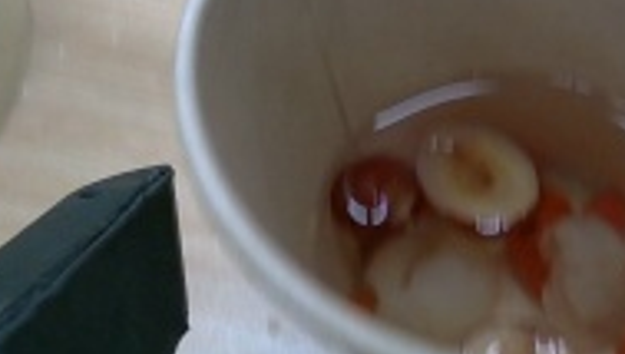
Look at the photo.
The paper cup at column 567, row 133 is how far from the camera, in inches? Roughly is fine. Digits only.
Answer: 5
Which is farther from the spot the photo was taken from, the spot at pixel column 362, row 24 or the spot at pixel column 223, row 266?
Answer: spot at pixel column 223, row 266
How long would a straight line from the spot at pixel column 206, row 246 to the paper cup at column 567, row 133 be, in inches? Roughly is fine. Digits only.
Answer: 3
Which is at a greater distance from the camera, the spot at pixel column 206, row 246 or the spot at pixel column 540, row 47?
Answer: spot at pixel column 206, row 246
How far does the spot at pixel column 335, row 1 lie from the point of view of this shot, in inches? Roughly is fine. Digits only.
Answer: 4
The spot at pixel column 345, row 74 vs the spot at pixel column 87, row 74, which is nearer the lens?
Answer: spot at pixel column 345, row 74
